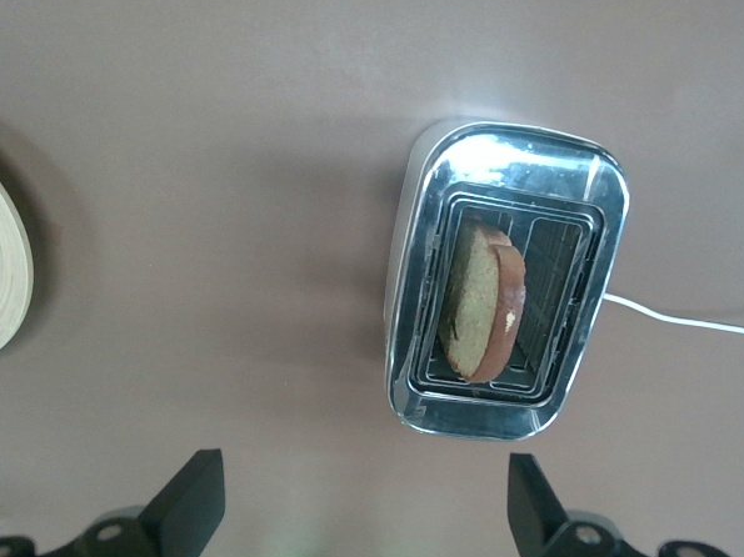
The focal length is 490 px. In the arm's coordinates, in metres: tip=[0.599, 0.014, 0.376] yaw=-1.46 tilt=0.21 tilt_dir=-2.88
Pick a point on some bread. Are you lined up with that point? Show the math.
Bread: pixel (484, 292)
Going straight down, the gripper lands at: (378, 231)
Gap right in the image: about 0.074 m
Gap up in the image: about 0.001 m
Image right, in the arm's axes = (cos(yaw), sin(yaw)) = (cos(-1.46), sin(-1.46)) = (0.111, -0.994)
Image up, in the arm's axes = (-sin(yaw), cos(yaw)) = (0.994, 0.111)
Move = gap right * image right + gap up * image up = 0.074 * (0.111, -0.994) + 0.001 * (0.994, 0.111) = (0.009, -0.073) m
New position = tip + move = (0.599, 0.014) + (0.009, -0.073) = (0.608, -0.059) m
Distance to move = sqrt(0.009^2 + (-0.073)^2) = 0.074 m
Lined up (within 0.02 m)? 0.074 >= 0.02, so no
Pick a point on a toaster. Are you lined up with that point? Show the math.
Toaster: pixel (548, 186)
Going straight down, the gripper lands at: (378, 231)
Gap right in the image: about 0.120 m
Gap up in the image: about 0.069 m
Image right, in the arm's axes = (cos(yaw), sin(yaw)) = (cos(-1.46), sin(-1.46)) = (0.111, -0.994)
Image up, in the arm's axes = (-sin(yaw), cos(yaw)) = (0.994, 0.111)
Move = gap right * image right + gap up * image up = 0.120 * (0.111, -0.994) + 0.069 * (0.994, 0.111) = (0.082, -0.112) m
New position = tip + move = (0.599, 0.014) + (0.082, -0.112) = (0.681, -0.098) m
Distance to move = sqrt(0.082^2 + (-0.112)^2) = 0.139 m
Lined up (within 0.02 m)? 0.139 >= 0.02, so no
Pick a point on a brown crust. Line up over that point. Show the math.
Brown crust: pixel (509, 260)
Going straight down, the gripper lands at: (378, 231)
Gap right in the image: about 0.086 m
Gap up in the image: about 0.027 m (measured parallel to the ground, though from here the point appears below the landing spot)
Image right, in the arm's axes = (cos(yaw), sin(yaw)) = (cos(-1.46), sin(-1.46)) = (0.111, -0.994)
Image up, in the arm's axes = (-sin(yaw), cos(yaw)) = (0.994, 0.111)
Move = gap right * image right + gap up * image up = 0.086 * (0.111, -0.994) + 0.027 * (0.994, 0.111) = (0.036, -0.082) m
New position = tip + move = (0.599, 0.014) + (0.036, -0.082) = (0.635, -0.068) m
Distance to move = sqrt(0.036^2 + (-0.082)^2) = 0.090 m
Lined up before moving (within 0.02 m)? 0.090 >= 0.02, so no
